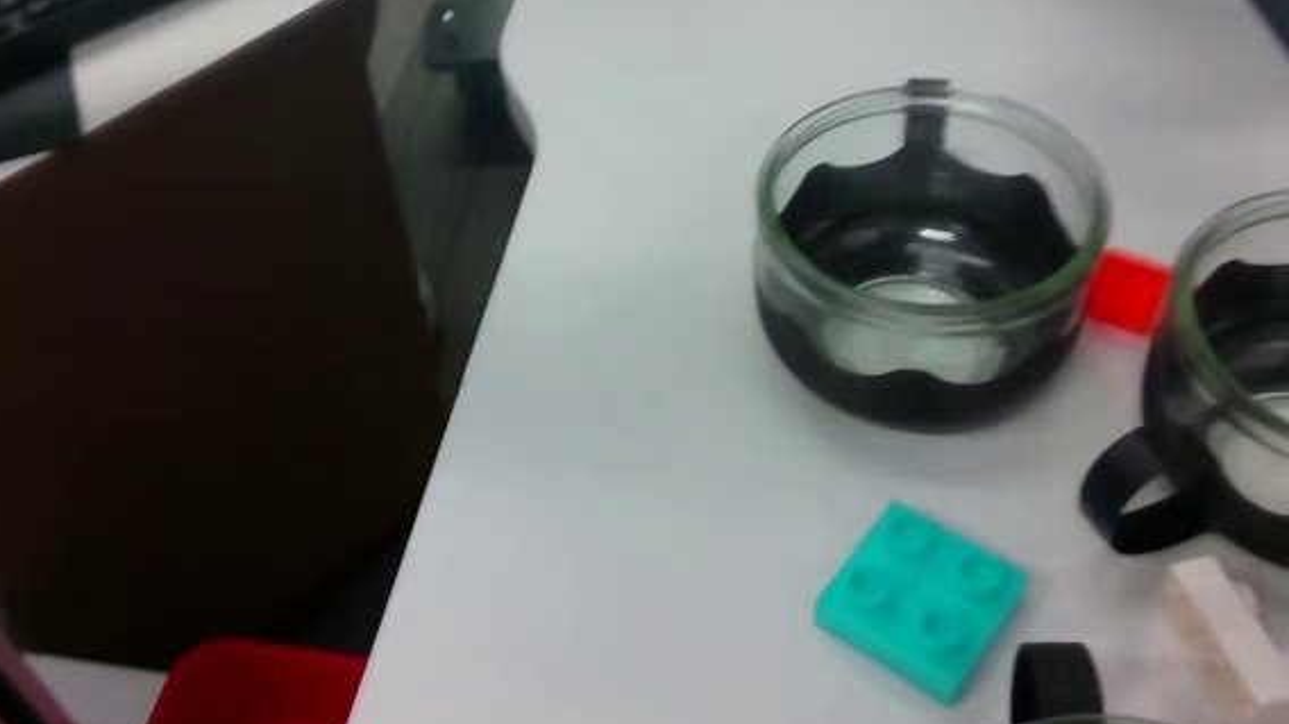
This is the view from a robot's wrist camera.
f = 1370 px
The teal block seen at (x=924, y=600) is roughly 3.1 cm across.
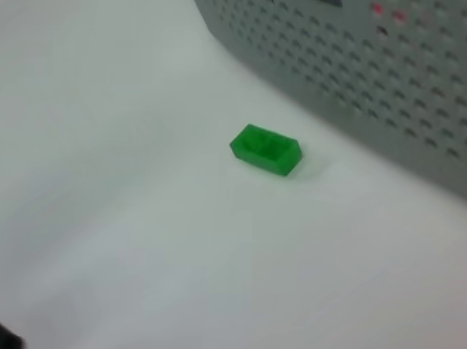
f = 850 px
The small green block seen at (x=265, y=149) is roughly 1.9 cm across.
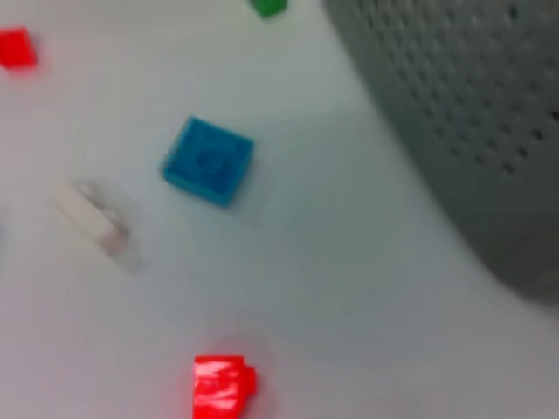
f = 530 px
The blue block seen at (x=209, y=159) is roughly 3.3 cm across.
